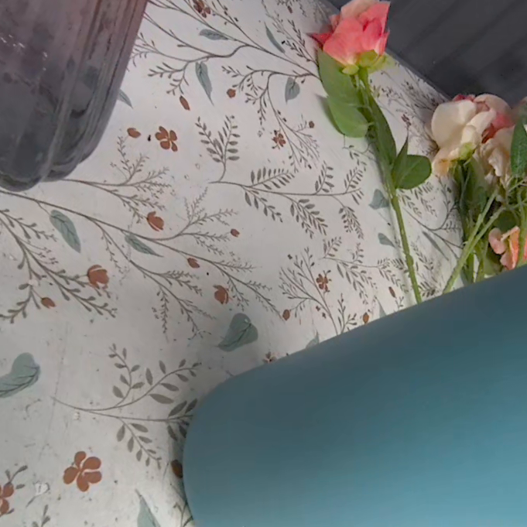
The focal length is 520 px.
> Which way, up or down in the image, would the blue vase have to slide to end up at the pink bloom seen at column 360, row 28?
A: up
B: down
A
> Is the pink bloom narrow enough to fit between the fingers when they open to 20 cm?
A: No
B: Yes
B
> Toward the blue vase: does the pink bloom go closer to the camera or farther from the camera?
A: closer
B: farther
A
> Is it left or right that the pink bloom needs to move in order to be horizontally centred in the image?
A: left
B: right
A
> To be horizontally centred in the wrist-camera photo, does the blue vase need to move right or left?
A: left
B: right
A
